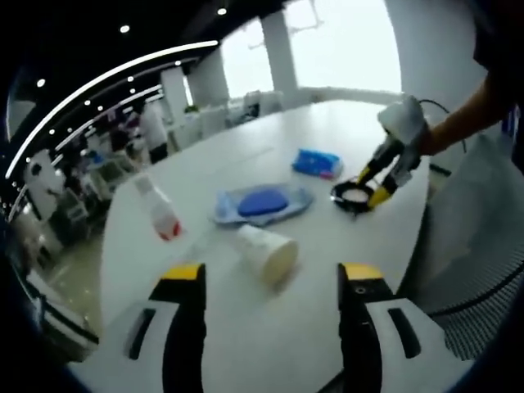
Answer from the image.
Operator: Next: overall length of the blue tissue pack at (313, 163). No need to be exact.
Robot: 6 in
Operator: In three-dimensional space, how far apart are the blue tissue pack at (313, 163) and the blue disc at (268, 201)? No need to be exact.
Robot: 8 in
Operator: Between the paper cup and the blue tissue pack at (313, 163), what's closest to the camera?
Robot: The paper cup
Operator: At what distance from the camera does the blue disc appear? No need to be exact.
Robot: 15 in
